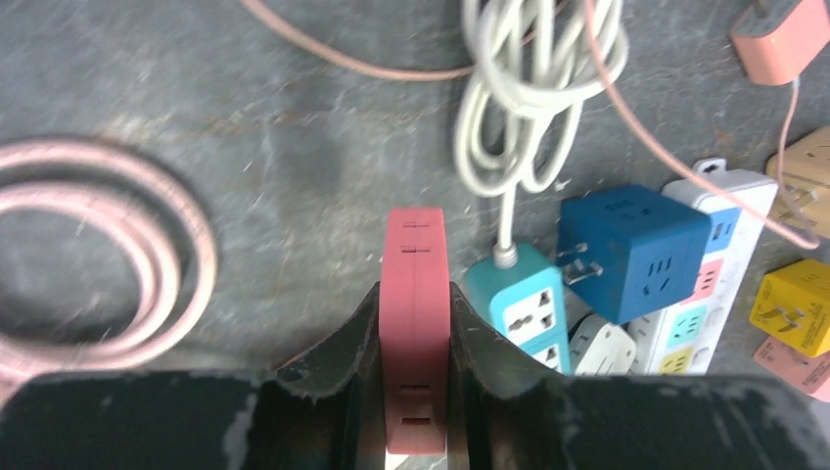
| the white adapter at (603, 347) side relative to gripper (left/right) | right |
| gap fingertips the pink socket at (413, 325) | 5.1 centimeters |
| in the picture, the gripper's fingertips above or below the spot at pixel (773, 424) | above |
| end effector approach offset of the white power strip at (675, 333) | 6.6 centimeters |
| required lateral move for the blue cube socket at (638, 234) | right |
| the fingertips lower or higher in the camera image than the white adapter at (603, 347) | higher |
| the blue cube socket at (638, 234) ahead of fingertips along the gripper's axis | 6.1 centimeters |
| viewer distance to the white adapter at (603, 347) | 31.5 centimeters |
